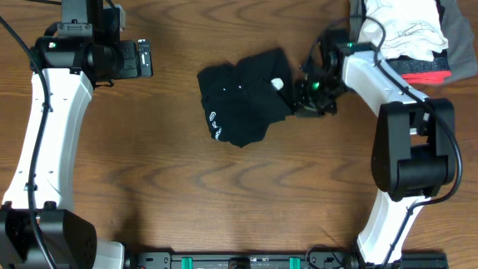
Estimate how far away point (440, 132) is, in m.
0.50
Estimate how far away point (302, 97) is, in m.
0.83
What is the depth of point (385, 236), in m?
0.61
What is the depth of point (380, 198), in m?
0.59
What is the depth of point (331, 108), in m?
0.85
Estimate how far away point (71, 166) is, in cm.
46.8
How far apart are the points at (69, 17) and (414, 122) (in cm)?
51.5
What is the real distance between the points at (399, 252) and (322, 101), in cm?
32.7
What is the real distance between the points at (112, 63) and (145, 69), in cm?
7.4
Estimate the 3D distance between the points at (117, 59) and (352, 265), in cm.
56.0
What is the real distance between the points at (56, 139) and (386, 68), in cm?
50.7
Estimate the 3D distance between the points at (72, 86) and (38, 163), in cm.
10.5
